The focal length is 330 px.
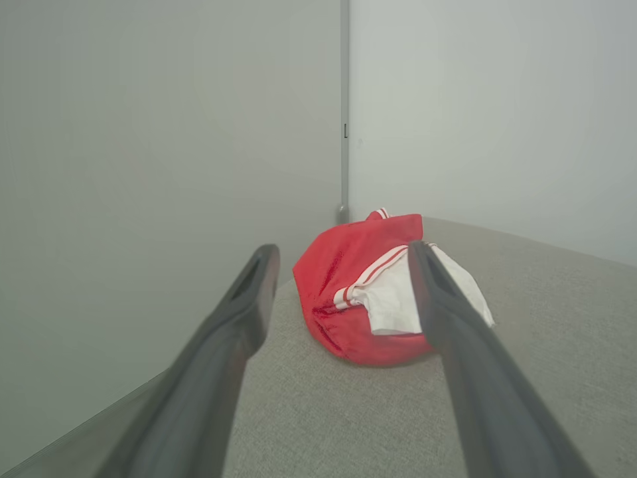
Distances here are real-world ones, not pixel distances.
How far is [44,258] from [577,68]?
0.875 metres

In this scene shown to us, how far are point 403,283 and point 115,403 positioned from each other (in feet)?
1.817

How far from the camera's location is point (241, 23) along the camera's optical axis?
0.565m

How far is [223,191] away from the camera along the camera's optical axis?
0.631 m

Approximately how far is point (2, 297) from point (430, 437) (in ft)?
1.690

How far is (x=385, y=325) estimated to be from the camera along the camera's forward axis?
26.5cm

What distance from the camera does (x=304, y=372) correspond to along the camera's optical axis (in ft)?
0.971

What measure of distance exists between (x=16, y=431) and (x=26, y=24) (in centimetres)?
52.7

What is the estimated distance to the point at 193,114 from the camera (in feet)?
1.809

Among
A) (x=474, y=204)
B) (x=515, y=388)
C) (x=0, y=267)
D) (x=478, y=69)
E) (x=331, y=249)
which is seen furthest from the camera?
(x=474, y=204)

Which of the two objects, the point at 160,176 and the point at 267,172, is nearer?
the point at 160,176

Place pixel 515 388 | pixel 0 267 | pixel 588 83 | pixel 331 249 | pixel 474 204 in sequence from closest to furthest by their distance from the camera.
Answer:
pixel 515 388, pixel 331 249, pixel 0 267, pixel 588 83, pixel 474 204

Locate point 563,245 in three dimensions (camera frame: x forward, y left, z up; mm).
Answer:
(611, -503, -14)

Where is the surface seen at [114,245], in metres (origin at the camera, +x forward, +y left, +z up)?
(0.518, 0.302, -0.010)

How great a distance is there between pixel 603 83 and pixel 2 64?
851 mm

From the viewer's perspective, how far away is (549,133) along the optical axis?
0.565 metres

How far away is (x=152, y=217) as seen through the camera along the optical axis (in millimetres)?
548

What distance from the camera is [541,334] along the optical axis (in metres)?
0.292

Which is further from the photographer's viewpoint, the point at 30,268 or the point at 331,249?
the point at 30,268

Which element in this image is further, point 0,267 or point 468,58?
point 468,58

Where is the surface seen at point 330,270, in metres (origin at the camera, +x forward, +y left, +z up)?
(0.340, -0.012, -0.033)

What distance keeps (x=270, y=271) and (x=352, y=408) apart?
0.687 feet

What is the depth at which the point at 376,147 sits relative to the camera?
0.825 meters
